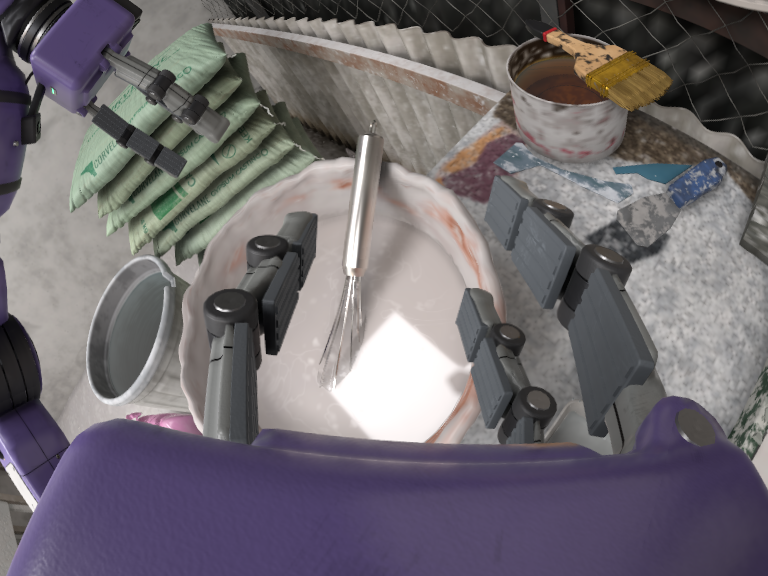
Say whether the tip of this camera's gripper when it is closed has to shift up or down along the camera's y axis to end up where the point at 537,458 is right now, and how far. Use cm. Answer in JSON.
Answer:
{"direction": "down", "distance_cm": 2.9}

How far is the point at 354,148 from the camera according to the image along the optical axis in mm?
1647

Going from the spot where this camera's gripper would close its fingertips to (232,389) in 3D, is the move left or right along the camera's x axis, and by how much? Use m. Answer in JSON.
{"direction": "left", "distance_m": 0.036}

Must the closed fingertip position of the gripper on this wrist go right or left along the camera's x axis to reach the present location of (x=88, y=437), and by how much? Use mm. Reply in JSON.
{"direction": "left", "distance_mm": 34}

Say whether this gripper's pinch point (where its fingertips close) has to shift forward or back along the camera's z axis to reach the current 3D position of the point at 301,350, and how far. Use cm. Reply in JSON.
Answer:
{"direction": "forward", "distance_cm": 17.9}

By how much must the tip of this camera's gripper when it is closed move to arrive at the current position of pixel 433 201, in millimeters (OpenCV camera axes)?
(32, -56, 134)

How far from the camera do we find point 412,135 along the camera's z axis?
1.093 meters

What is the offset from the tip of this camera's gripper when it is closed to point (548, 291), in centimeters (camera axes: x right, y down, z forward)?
(3.9, 1.0, -4.9)

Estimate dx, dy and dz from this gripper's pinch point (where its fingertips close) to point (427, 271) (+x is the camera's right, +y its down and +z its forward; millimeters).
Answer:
(30, -5, 164)

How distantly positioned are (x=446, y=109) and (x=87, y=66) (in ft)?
2.678

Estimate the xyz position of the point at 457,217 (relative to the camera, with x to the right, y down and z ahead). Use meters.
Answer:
(0.050, -0.048, 0.256)

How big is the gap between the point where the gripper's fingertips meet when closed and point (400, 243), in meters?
0.187

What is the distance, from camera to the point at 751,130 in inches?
14.13

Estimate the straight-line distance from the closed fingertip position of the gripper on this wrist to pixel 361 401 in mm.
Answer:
172

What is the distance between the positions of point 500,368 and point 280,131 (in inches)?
42.34

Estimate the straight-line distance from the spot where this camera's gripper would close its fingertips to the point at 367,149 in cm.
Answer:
16.7

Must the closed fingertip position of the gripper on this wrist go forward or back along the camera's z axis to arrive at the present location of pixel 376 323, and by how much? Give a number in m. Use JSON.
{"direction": "forward", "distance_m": 0.162}

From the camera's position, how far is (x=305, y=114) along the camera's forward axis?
1.765 m

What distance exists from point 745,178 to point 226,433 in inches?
20.06

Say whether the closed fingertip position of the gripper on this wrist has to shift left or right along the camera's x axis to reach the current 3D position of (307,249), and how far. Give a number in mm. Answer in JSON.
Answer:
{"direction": "left", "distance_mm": 34}
